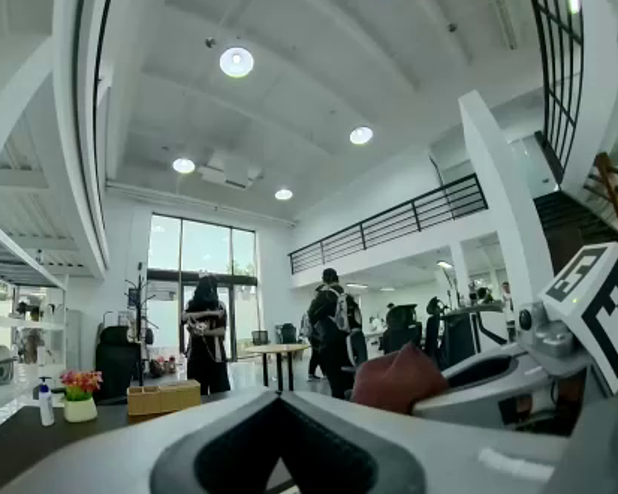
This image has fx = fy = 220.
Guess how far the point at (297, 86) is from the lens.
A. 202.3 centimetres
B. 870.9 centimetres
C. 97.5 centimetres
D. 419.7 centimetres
D

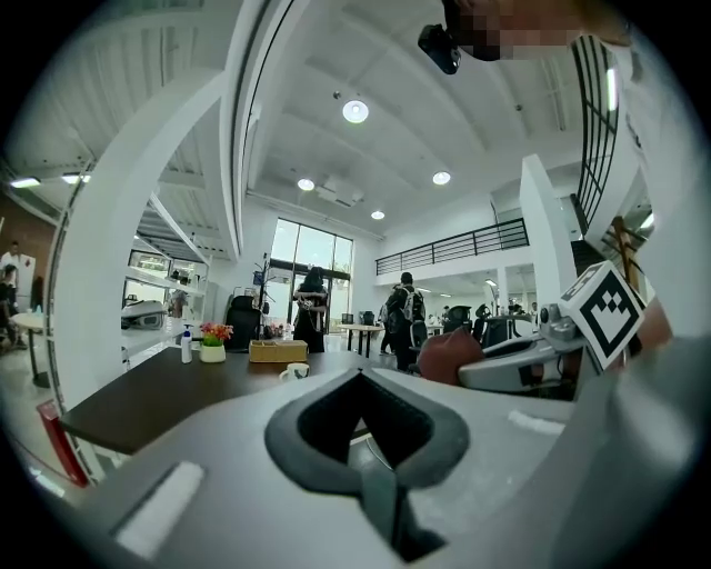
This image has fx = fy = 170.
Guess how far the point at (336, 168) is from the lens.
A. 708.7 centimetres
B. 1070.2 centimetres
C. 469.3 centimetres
C

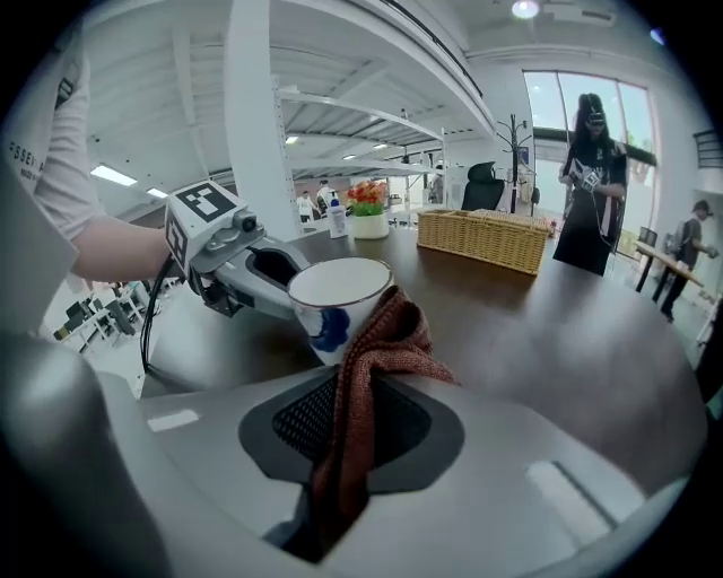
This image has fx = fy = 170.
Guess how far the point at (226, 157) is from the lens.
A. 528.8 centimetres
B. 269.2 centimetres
B

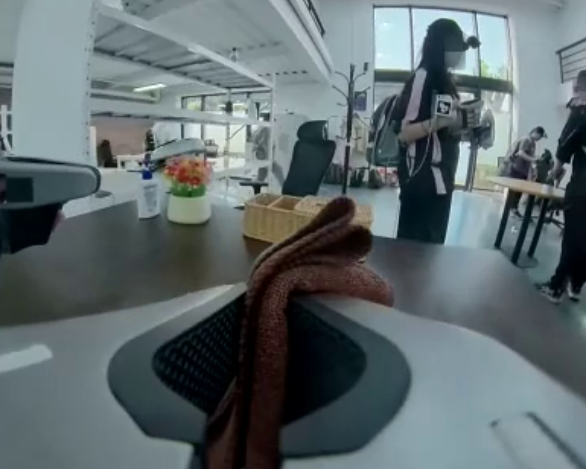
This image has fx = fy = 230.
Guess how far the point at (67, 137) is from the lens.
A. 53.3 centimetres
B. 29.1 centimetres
A

